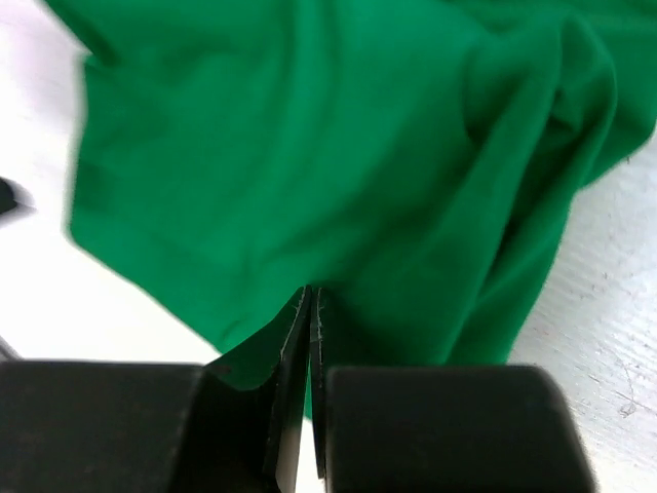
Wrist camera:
I want the depth gap: how far behind the green cloth seen at <308, 135> is the spot at pixel <168, 228>? Answer in inches. 1.6 in more distance.
What's the distance from my viewpoint to the spot at pixel <84, 237>? Answer in inches. 8.8 in from the camera.
What distance separates the spot at pixel <312, 187> from the camera? Answer in inches. Looks like 6.5 in.
For this image, determine the depth of the spot at pixel <333, 104>. Answer in inches. 6.1 in or so.
quick q: the spot at pixel <428, 135> farther from cam than the spot at pixel <340, 364>? Yes.
Is the spot at pixel <224, 298> more than 4.1 in from where the picture was taken? Yes.
Report the point-to-point distance between the green cloth seen at <308, 135> and the spot at pixel <340, 364>. Answer in inches. That's roughly 4.2 in.
